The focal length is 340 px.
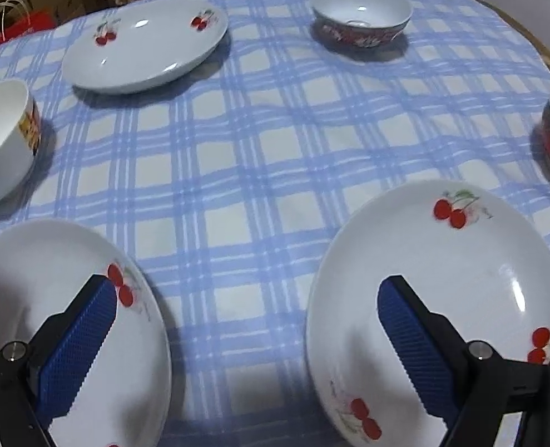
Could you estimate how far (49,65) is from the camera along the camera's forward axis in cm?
32.9

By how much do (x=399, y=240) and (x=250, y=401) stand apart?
0.14 metres

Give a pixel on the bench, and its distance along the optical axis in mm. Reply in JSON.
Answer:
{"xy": [249, 160], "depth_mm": 252}

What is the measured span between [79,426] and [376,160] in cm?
27.8

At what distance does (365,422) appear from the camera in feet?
0.54

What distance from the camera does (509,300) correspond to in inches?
7.74

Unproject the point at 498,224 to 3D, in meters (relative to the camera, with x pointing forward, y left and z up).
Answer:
(0.210, -0.161, -0.005)

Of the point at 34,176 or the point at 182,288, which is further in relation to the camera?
the point at 34,176

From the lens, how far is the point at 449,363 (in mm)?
69

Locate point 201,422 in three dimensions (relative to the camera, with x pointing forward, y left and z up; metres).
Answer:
(0.171, 0.039, -0.116)

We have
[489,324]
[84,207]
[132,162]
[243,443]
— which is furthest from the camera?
[132,162]

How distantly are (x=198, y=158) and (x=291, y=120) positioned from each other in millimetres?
79

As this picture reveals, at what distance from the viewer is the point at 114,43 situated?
1.111 ft

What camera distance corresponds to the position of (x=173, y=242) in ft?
0.73

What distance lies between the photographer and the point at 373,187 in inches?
9.47

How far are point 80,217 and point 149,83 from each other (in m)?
0.13

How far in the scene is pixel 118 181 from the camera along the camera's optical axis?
0.798 feet

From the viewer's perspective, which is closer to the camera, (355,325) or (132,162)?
(355,325)
